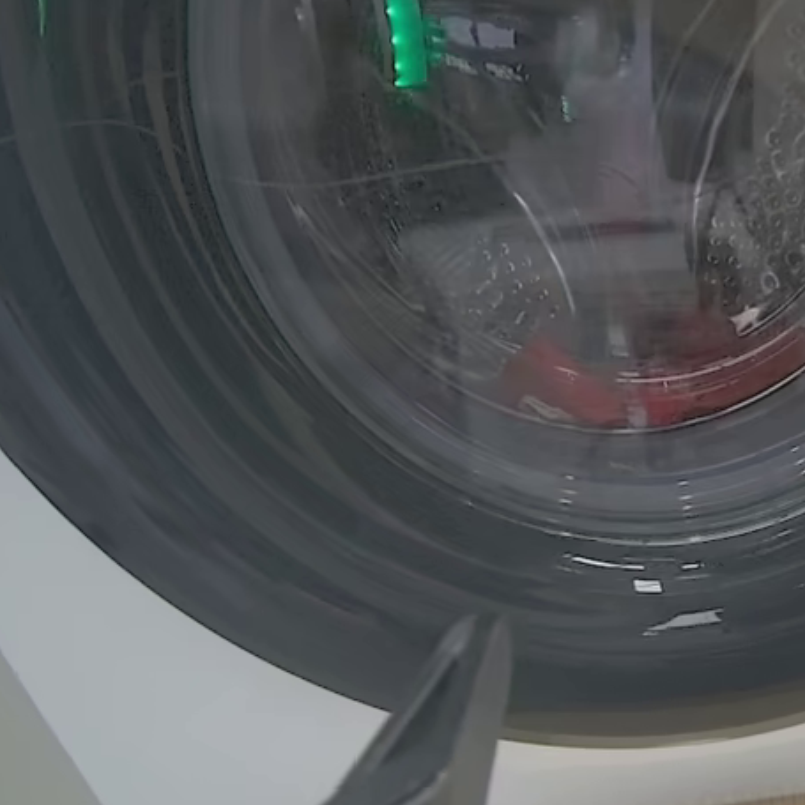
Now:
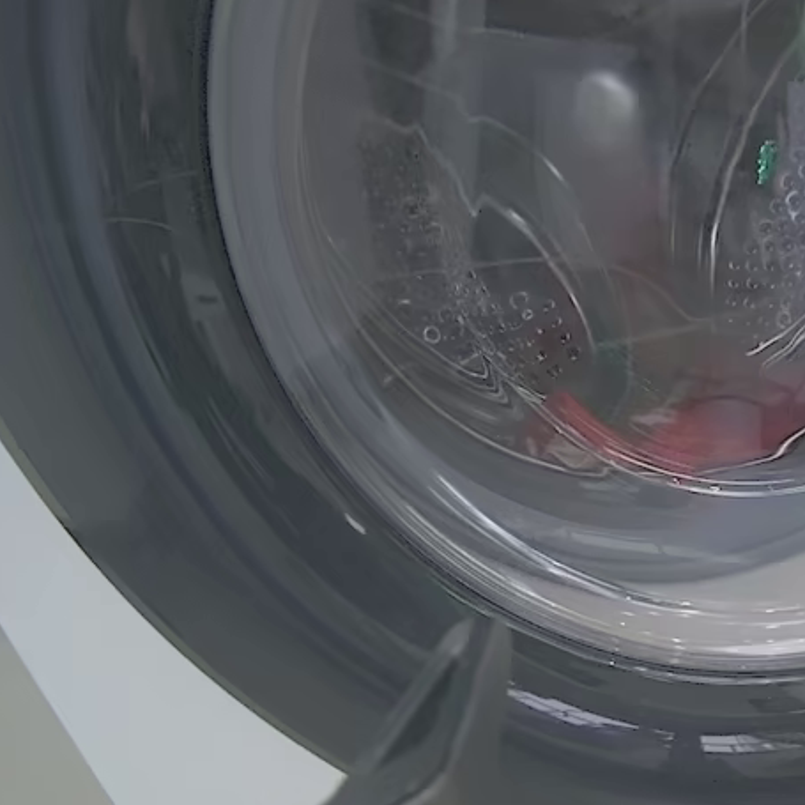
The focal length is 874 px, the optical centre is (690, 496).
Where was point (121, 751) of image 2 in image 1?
[81, 706]
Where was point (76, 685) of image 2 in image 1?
[34, 638]
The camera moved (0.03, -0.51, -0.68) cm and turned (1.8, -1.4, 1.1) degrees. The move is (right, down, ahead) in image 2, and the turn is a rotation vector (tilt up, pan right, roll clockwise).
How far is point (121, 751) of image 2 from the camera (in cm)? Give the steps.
In image 1: (81, 706)
Lens distortion: too large to triangulate
Estimated depth ~ 37.1 cm
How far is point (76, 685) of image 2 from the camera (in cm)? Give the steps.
In image 1: (34, 638)
Lens distortion: too large to triangulate
Estimated depth ~ 35.1 cm
